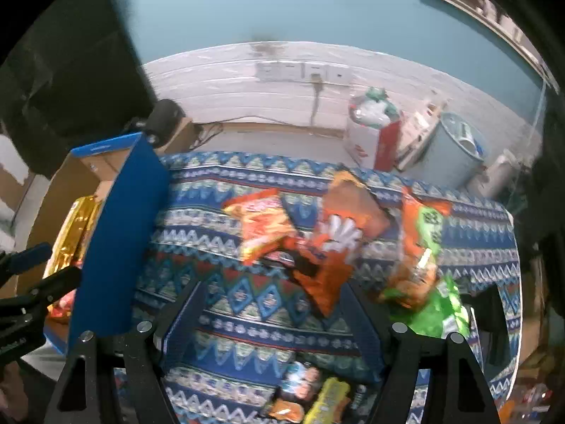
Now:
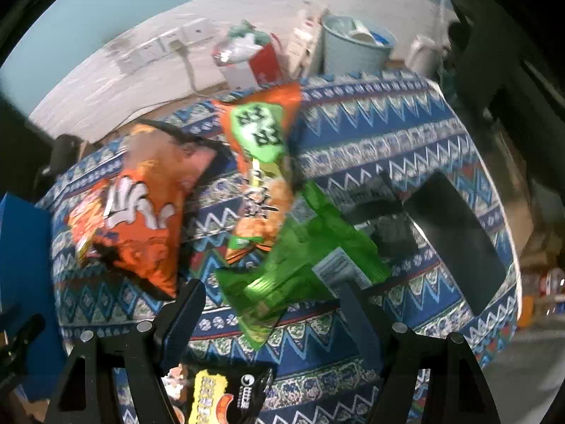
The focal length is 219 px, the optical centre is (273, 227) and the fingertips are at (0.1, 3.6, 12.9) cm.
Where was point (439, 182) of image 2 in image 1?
[493, 291]
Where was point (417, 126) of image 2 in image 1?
[493, 248]
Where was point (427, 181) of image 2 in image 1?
[487, 288]
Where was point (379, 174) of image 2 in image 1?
[465, 275]
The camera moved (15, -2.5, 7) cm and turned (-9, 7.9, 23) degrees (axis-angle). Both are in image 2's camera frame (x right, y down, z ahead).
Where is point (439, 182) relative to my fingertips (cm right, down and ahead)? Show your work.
Match in image 1: (493, 291)
Lens distortion: too large to triangulate
Estimated depth ~ 18.4 cm
Right of the camera ~ 18.0 cm
Down from the camera ~ -4.9 cm
From the fingertips = (right, down, depth) - fingertips = (18.0, -4.9, 18.4) - (0.1, 3.6, 12.9) = (17.9, -8.5, 5.5) cm
Is that point where the fingertips would close? no
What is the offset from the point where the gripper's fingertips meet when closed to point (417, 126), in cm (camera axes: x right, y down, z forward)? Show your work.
Match in image 1: (493, 248)
Lens distortion: too large to triangulate
Estimated depth ~ 20.5 cm
Right of the camera ~ 17.9 cm
Down from the camera ~ -12.6 cm
From the fingertips = (right, down, depth) - fingertips = (17.9, -12.6, 20.5) - (0.1, 3.6, 12.9) = (17.8, -16.2, 7.6) cm
Is that point where the fingertips would close? no
